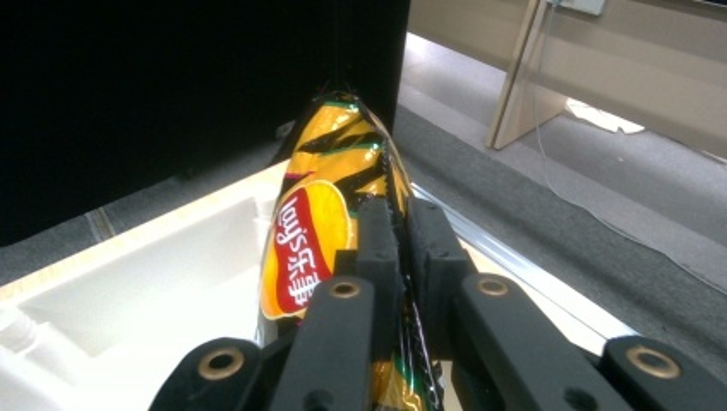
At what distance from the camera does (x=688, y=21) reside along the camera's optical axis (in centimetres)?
96.1

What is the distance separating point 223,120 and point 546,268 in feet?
3.702

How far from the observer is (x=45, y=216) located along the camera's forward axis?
107.0 cm

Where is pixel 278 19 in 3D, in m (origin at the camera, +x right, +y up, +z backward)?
(-0.255, 0.565, -1.128)

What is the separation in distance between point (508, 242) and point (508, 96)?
57.6cm

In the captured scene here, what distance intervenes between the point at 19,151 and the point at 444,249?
123.3cm

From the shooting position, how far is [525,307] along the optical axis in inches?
2.47

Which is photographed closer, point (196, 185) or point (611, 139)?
point (196, 185)

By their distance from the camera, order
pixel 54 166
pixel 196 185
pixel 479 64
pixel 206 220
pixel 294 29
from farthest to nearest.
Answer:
1. pixel 479 64
2. pixel 196 185
3. pixel 294 29
4. pixel 54 166
5. pixel 206 220

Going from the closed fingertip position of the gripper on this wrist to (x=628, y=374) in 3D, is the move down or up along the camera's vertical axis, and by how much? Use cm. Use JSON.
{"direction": "down", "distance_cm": 1.7}

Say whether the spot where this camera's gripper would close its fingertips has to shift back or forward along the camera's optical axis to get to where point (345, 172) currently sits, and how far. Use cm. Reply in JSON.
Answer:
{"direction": "forward", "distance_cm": 3.6}

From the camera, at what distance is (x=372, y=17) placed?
44.98 inches

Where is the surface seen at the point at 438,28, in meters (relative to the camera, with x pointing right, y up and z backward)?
(0.314, 0.741, -1.551)

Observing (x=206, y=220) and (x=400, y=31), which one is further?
(x=400, y=31)

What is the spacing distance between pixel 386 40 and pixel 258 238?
1.019 meters

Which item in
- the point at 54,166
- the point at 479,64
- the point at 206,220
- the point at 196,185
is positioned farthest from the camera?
the point at 479,64

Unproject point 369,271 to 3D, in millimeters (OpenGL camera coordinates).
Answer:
(1, -14, -78)

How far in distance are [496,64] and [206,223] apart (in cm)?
141.7

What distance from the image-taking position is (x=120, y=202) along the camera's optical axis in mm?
1262

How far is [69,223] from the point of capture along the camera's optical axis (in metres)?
1.183

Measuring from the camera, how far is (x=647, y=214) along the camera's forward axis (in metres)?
1.323

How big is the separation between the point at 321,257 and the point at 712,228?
169.4cm

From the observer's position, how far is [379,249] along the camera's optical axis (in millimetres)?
82

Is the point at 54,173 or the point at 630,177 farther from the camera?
the point at 630,177

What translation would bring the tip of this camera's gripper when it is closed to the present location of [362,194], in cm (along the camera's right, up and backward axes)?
(-0.9, 1.1, -2.1)

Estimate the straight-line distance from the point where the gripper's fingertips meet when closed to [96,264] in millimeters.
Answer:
220

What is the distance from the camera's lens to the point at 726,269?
45.76 inches
